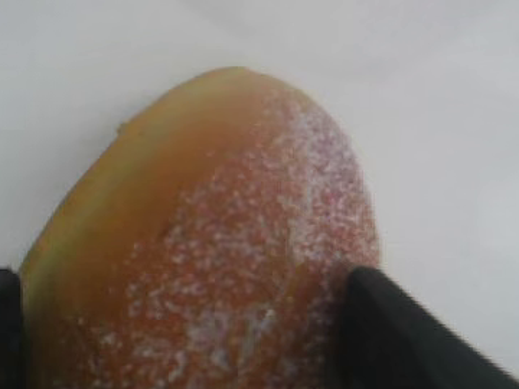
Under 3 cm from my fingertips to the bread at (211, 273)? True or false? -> True.
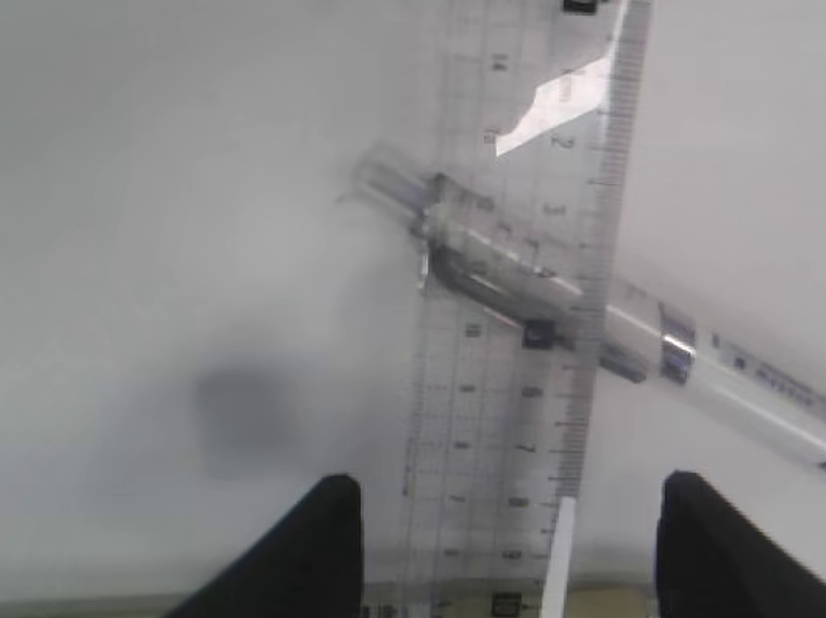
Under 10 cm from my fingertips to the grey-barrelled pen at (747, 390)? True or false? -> True.
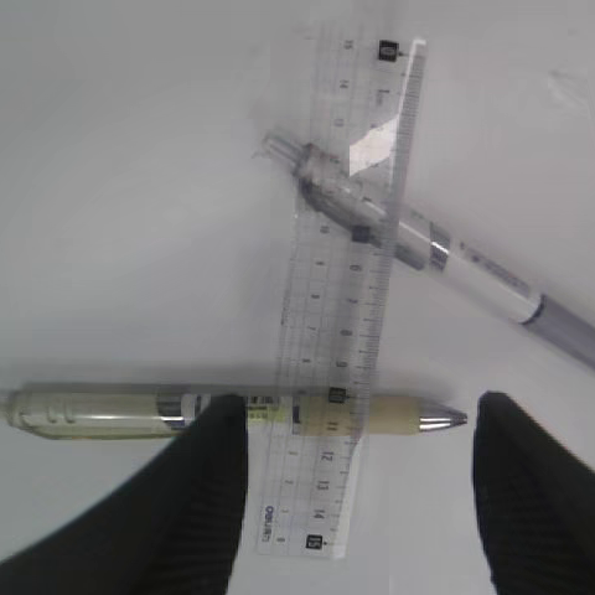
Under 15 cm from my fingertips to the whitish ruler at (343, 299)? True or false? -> True.
